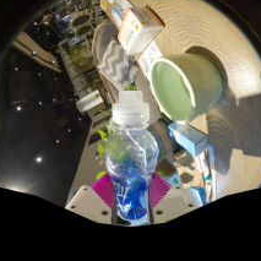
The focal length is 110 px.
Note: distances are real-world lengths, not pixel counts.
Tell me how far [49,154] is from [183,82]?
3.19 meters

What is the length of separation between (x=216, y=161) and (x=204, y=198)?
206mm

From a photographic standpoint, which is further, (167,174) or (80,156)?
(80,156)

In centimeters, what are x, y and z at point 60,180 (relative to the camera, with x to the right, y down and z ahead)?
(-170.5, 122.8, 196.4)

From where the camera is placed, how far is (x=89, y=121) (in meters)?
6.00

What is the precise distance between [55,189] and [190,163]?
2.59 m

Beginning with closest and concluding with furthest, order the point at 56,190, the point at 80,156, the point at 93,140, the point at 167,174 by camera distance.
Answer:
the point at 167,174 → the point at 56,190 → the point at 80,156 → the point at 93,140

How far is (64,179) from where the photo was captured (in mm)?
2077

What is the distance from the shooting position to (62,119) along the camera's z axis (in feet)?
12.40

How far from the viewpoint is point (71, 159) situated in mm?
2929

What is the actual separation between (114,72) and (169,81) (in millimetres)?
985

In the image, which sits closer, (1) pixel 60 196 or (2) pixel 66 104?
(1) pixel 60 196

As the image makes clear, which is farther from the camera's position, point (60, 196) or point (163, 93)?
point (60, 196)

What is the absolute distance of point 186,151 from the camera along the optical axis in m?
0.29

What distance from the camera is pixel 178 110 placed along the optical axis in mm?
157

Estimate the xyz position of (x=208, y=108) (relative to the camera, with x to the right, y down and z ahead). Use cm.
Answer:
(10.9, -3.1, 11.7)

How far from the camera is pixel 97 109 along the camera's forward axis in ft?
20.09

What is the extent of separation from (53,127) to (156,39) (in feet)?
12.79

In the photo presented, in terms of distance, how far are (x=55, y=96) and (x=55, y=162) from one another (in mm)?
2979

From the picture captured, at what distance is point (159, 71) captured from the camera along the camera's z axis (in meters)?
0.15

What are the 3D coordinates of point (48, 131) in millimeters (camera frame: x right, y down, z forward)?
(-2603, 47, 2639)

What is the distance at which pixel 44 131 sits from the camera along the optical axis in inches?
97.00

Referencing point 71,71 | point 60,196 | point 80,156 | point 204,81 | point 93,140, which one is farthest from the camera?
point 71,71
